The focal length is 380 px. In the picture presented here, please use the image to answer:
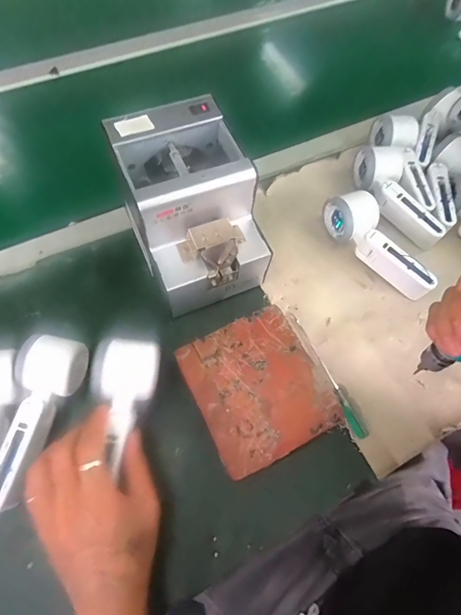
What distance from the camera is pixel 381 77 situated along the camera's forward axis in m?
1.00

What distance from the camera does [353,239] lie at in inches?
19.03

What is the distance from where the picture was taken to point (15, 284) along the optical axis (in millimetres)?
446

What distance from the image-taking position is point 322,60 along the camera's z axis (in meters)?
1.06

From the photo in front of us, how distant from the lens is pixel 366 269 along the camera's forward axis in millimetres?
497

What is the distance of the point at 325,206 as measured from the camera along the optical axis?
0.50 meters

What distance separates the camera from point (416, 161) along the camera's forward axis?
0.52 meters

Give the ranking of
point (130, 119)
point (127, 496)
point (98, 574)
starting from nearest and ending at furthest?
point (98, 574) → point (127, 496) → point (130, 119)

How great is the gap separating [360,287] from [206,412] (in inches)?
10.01

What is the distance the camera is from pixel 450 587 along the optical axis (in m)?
0.40

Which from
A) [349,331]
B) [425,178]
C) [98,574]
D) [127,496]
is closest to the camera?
[98,574]

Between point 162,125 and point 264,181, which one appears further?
point 264,181

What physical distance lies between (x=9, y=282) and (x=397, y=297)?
0.48 metres

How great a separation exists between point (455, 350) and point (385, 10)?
0.85m

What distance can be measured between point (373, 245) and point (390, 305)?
8.0cm

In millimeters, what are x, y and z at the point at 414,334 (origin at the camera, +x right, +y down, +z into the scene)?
(222, 32, 456)

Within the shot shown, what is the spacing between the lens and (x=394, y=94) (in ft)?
3.38

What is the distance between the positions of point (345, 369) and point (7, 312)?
1.305 ft

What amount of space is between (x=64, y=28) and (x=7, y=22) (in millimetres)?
162

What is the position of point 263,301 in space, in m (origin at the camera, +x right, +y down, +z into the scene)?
(0.041, -0.007, 0.465)

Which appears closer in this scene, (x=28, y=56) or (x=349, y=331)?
(x=349, y=331)

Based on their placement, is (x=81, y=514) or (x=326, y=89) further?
(x=326, y=89)

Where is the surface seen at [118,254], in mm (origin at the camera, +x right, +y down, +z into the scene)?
(-137, -65, 463)
